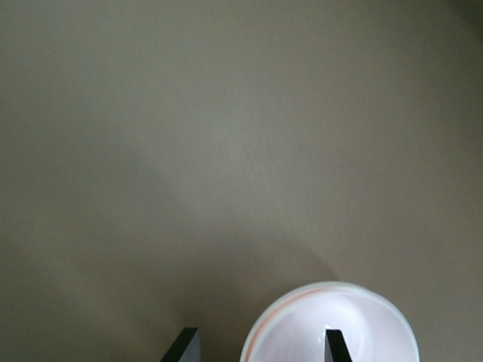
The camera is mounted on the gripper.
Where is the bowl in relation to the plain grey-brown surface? The bowl is resting on the grey-brown surface.
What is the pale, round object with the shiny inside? A bowl
Estimate how far from the lens the pink bowl at x=370, y=340 is. Depth: 25.3 centimeters.
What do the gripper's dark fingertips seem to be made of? They look like black plastic or rubber, but it's hard to be sure.
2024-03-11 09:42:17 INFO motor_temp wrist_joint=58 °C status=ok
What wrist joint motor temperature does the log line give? The log line gives a wrist joint motor temperature of 58 °C.
The pink bowl at x=370, y=340, left or right of the fingertips, and how much? Should be 7.5 centimeters right.
